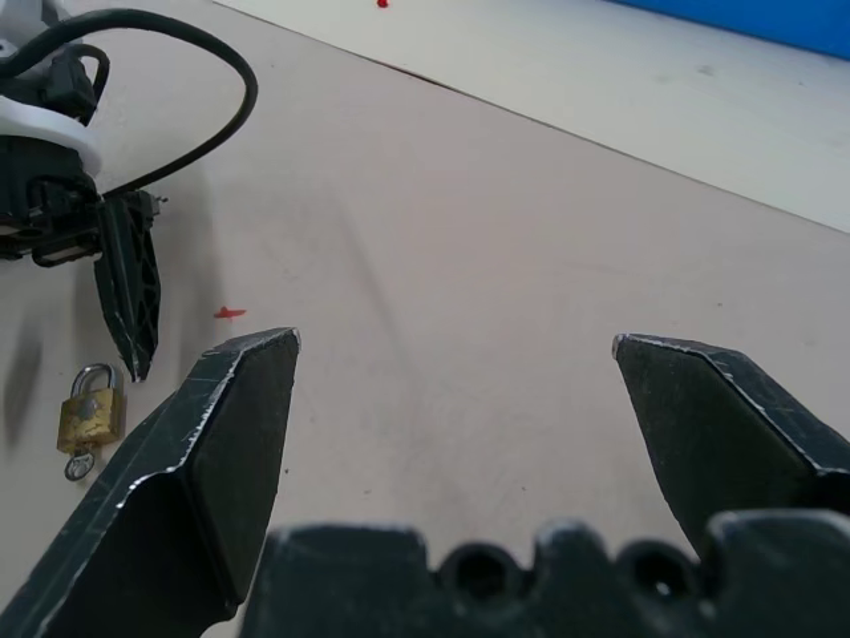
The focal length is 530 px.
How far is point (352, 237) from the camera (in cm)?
27.8
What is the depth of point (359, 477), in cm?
20.0
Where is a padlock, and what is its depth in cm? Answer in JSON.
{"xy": [88, 414], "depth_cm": 21.7}
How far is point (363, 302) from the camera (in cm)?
25.3
